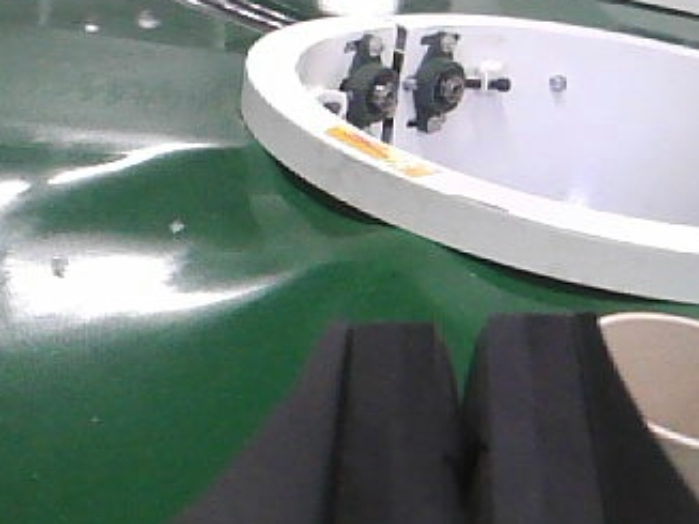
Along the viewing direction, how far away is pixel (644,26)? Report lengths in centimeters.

I'd estimate 139.2 cm.

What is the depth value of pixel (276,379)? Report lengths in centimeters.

Somewhere near 47.3 cm.

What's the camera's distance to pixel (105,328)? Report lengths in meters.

Close to 0.493 m.

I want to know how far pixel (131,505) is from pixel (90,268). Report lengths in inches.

Approximately 7.1 in.

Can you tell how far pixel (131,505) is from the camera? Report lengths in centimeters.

39.0 cm from the camera.

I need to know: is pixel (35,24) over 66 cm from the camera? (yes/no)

Yes.

